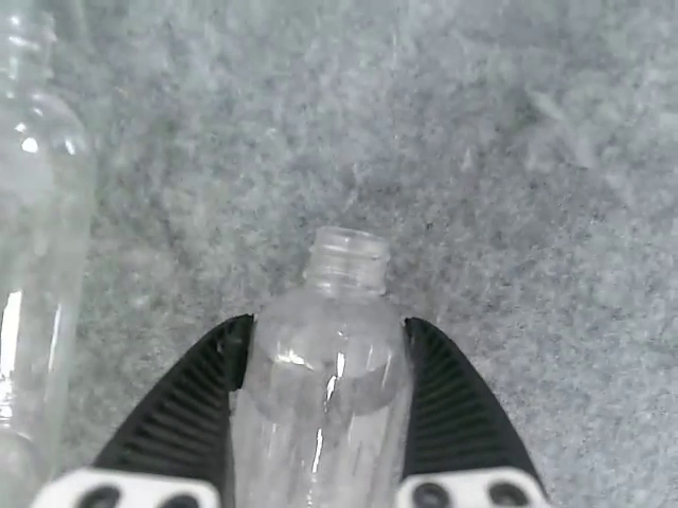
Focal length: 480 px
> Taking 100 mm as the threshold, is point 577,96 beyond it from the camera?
yep
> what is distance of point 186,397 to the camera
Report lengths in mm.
96 mm
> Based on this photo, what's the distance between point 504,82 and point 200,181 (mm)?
93 mm
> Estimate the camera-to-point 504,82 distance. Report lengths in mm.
142 mm
